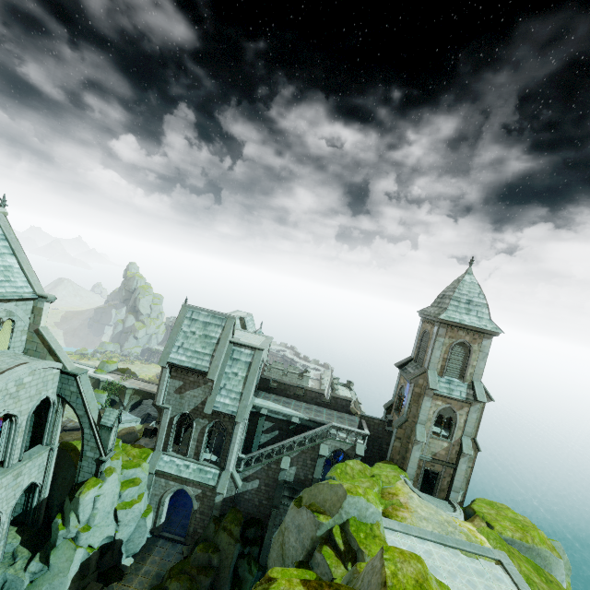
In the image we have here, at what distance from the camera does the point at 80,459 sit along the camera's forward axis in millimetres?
23078

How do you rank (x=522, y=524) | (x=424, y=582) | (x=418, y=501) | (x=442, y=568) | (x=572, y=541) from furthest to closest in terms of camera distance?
1. (x=572, y=541)
2. (x=522, y=524)
3. (x=418, y=501)
4. (x=442, y=568)
5. (x=424, y=582)

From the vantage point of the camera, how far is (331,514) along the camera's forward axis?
51.7 ft

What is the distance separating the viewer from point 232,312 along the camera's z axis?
5450 centimetres

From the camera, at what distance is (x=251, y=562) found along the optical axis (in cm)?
2561

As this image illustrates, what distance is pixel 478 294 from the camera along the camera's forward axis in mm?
27766

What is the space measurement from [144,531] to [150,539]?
352 centimetres

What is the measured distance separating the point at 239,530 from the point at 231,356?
15.0 metres

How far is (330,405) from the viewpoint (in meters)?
33.8

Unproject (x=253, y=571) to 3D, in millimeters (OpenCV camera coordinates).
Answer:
(-3597, 23676, 25297)

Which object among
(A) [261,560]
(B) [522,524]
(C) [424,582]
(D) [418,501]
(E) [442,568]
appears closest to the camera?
(C) [424,582]

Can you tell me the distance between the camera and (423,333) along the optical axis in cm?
3030

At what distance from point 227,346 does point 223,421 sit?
7018 millimetres

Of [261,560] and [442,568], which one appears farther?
[261,560]

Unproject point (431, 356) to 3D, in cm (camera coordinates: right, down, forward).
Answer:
(1267, 567, 2730)

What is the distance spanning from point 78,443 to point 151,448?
598cm

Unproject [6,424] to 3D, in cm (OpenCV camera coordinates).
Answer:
(-2318, 1042, 2373)

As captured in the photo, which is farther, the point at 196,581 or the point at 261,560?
the point at 261,560

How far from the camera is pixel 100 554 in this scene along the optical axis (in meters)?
23.3

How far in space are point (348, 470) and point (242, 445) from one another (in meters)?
12.3

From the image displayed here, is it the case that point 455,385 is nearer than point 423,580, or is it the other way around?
point 423,580

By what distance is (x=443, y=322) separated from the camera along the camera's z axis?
26.8 m

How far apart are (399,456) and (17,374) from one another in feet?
101
